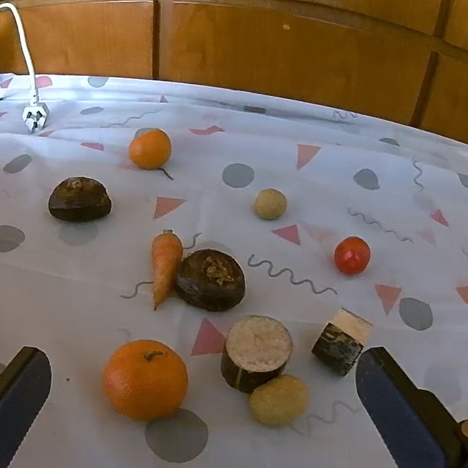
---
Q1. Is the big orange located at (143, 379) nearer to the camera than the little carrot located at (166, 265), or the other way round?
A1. The big orange.

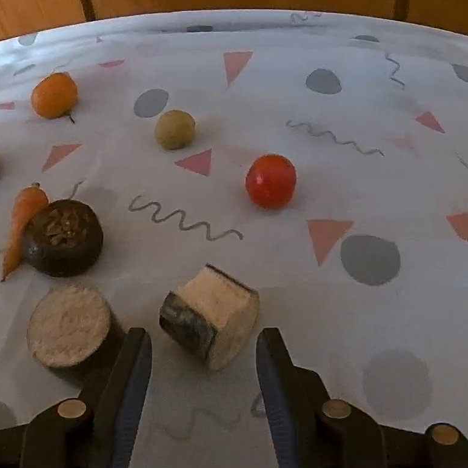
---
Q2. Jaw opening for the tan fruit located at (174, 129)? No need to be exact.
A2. 0.03 m.

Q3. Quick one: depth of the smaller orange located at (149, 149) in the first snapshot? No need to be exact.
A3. 0.33 m.

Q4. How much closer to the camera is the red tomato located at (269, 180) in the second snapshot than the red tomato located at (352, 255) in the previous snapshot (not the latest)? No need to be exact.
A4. 0.07 m.

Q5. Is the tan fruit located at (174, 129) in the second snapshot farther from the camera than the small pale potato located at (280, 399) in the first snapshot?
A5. Yes.

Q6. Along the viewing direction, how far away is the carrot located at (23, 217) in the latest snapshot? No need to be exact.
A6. 0.19 m.

